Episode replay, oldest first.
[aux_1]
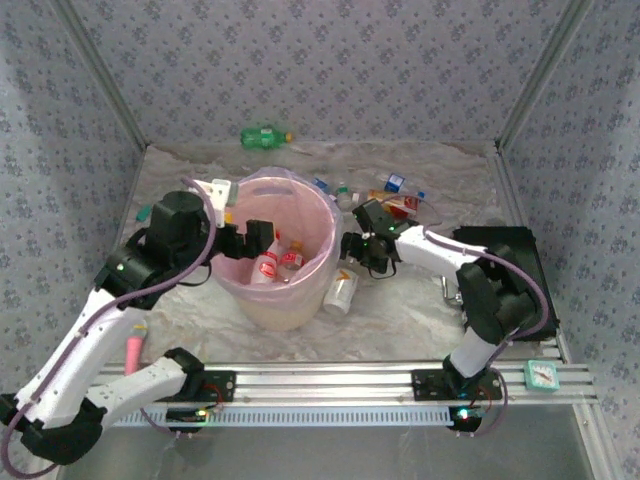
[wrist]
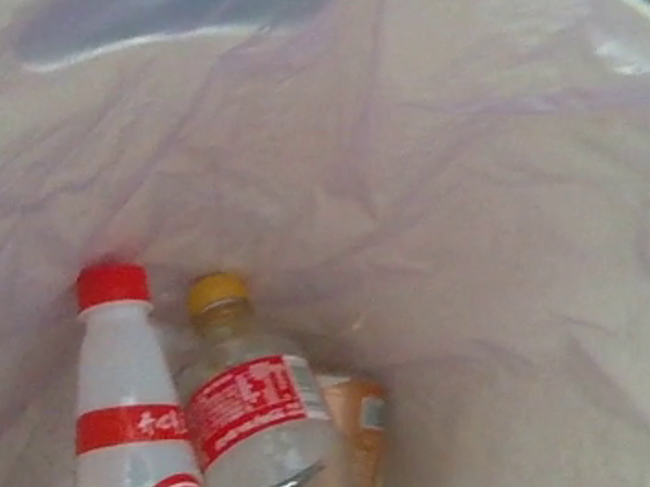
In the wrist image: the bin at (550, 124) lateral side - Right
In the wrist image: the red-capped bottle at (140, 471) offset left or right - 0.068 m to the left
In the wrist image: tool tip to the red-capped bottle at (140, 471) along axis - 0.119 m
